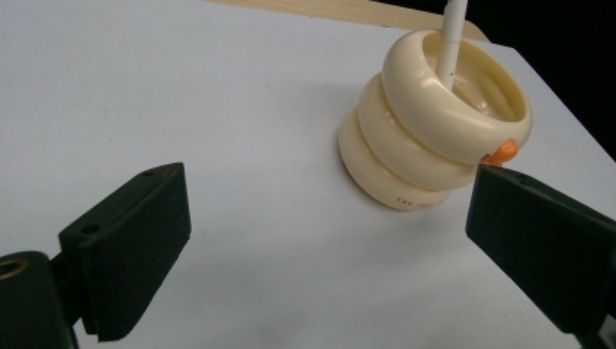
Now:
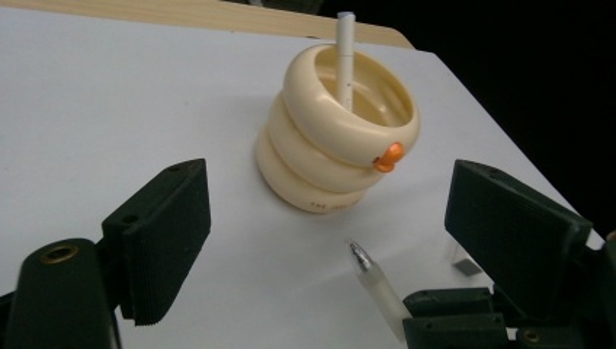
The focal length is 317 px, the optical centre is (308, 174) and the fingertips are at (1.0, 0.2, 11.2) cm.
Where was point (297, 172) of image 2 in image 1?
[385, 163]
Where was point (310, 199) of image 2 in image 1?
[396, 195]
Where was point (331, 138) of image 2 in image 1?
[437, 129]
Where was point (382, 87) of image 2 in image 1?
[482, 80]
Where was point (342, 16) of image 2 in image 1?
[451, 0]
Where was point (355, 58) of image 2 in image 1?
[460, 46]
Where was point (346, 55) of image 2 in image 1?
[453, 42]
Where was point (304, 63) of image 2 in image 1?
[409, 46]
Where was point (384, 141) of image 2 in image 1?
[496, 137]
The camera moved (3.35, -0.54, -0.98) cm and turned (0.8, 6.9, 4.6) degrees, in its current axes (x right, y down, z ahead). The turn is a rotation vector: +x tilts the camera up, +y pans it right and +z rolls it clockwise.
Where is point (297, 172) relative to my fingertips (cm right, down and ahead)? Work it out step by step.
Same point in image 1: (385, 163)
Lens distortion: small
Without the rotation = (385, 163) rotated by (-0.8, -6.9, -4.6) degrees = (345, 163)
Disparity in x = 345 - 297 = 48 px
Pixels from centre = 345 - 308 = 37 px
Depth = (focal length * move right - pixels from centre * move ahead) / disparity = (317 * 3.35 - 37 * (-0.98)) / 48 = (1061.95 - (-36.26)) / 48 = 1098.21 / 48 = 22.9 cm
Right of the camera = (x - centre x) * depth / focal length = (297 - 308) * 22.9 / 317 = -0.8 cm
Down from the camera = (y - centre y) * depth / focal length = (172 - 174) * 22.9 / 317 = -0.1 cm
Offset = (right, down, depth) - fingertips = (-0.8, -0.1, 22.9) - (1.0, 0.2, 11.2) = (-1.8, -0.3, 11.7) cm
Between the fingers? no
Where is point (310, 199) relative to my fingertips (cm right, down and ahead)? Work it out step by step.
Same point in image 1: (396, 195)
Lens distortion: small
Without the rotation = (396, 195) rotated by (-0.8, -6.9, -4.6) degrees = (358, 193)
Disparity in x = 358 - 310 = 48 px
Pixels from centre = 358 - 308 = 50 px
Depth = (focal length * move right - pixels from centre * move ahead) / disparity = (317 * 3.35 - 50 * (-0.98)) / 48 = (1061.95 - (-49)) / 48 = 1110.95 / 48 = 23.1 cm
Right of the camera = (x - centre x) * depth / focal length = (310 - 308) * 23.1 / 317 = 0.1 cm
Down from the camera = (y - centre y) * depth / focal length = (199 - 174) * 23.1 / 317 = 1.8 cm
Offset = (right, down, depth) - fingertips = (0.1, 1.8, 23.1) - (1.0, 0.2, 11.2) = (-0.9, 1.6, 11.9) cm
Between the fingers? no
